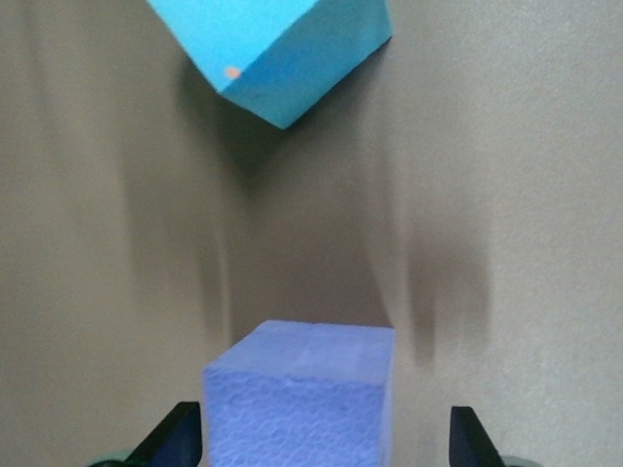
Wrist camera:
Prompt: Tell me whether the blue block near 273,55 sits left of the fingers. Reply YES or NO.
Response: YES.

